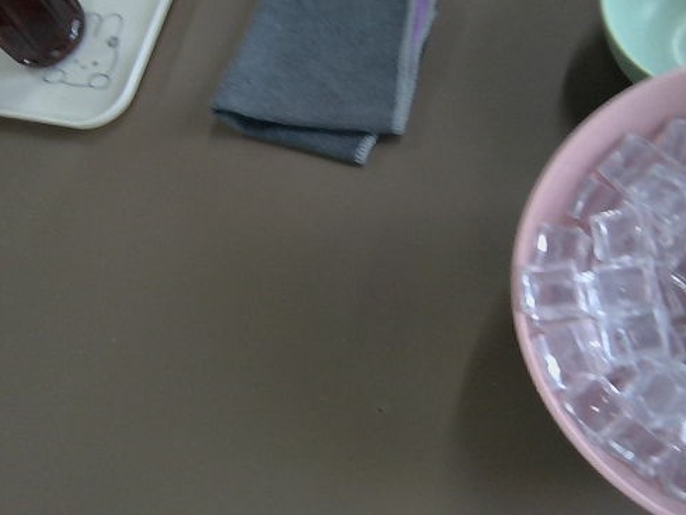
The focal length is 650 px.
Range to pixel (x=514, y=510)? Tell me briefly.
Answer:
Pixel (x=514, y=510) appears at a camera distance of 31.4 centimeters.
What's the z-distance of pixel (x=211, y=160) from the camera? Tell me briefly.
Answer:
Along the camera's viewing axis, pixel (x=211, y=160) is 40.5 centimeters out.
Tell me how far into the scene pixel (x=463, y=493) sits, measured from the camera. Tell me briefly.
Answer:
The distance between the lens and pixel (x=463, y=493) is 32.1 centimeters.
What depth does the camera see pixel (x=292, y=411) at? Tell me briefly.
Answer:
Pixel (x=292, y=411) appears at a camera distance of 35.3 centimeters.
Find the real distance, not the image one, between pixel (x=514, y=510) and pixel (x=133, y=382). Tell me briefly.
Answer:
Between pixel (x=514, y=510) and pixel (x=133, y=382), the distance is 22.1 centimeters.
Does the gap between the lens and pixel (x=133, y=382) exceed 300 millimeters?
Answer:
yes
